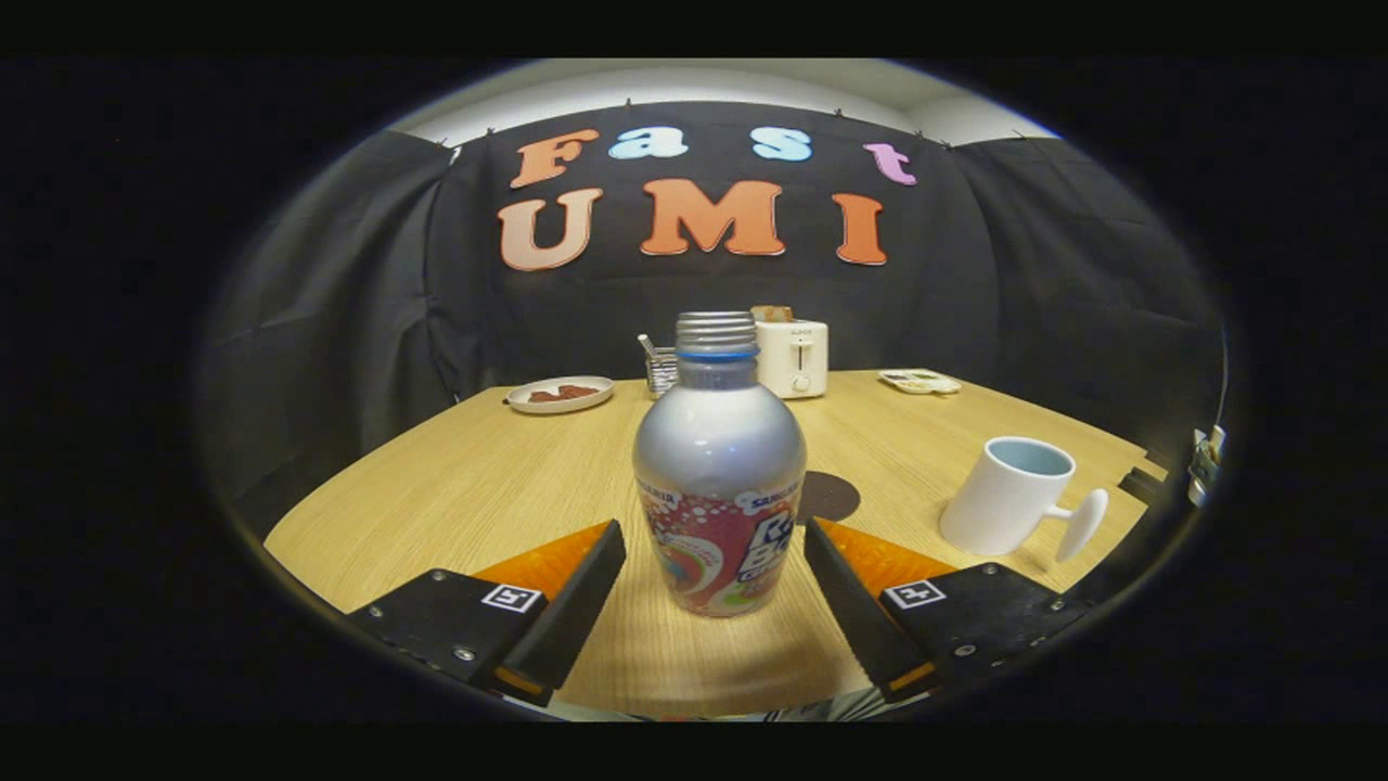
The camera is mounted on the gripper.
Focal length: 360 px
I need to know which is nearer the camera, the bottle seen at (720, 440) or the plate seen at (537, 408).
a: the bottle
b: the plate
a
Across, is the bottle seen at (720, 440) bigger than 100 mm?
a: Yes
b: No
b
